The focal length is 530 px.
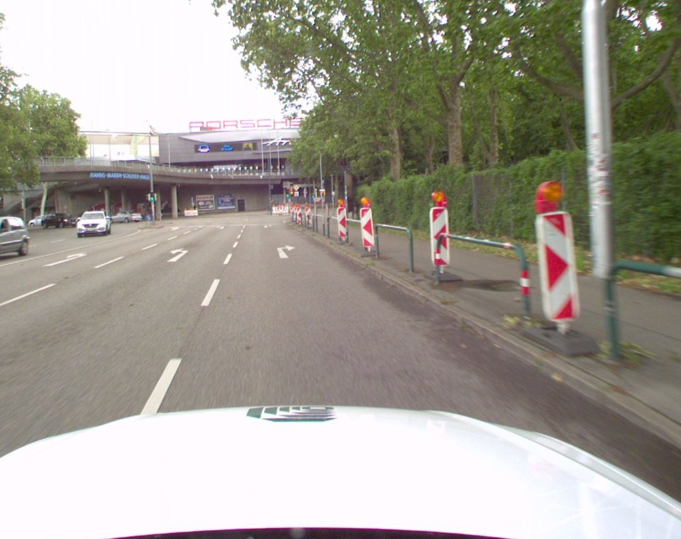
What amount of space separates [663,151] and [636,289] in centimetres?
281

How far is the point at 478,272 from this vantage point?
10052 mm

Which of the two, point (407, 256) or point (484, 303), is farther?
point (407, 256)

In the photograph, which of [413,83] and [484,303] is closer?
[484,303]

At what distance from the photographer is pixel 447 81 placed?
18.7 meters

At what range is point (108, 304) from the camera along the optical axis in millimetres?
8358

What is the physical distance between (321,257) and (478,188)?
582cm

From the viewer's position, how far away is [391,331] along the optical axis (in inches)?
258

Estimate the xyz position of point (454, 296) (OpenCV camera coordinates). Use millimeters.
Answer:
(1560, 348, 7896)

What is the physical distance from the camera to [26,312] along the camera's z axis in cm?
786

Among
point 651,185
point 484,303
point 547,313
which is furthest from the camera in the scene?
point 651,185

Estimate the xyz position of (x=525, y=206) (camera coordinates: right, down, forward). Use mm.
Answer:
(4531, -1616, 13870)

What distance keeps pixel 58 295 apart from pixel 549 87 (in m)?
12.5

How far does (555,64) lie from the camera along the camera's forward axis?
465 inches

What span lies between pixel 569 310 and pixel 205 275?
767 centimetres

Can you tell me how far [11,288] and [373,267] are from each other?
24.8 ft

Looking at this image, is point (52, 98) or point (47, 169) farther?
point (52, 98)

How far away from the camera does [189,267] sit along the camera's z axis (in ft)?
44.2

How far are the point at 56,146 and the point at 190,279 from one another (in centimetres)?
7361

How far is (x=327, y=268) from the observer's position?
503 inches

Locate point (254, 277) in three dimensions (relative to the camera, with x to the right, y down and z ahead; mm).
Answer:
(-1898, 148, 11377)

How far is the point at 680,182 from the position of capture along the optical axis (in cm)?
916

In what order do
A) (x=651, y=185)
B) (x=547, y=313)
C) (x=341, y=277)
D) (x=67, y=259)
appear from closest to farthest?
(x=547, y=313)
(x=651, y=185)
(x=341, y=277)
(x=67, y=259)
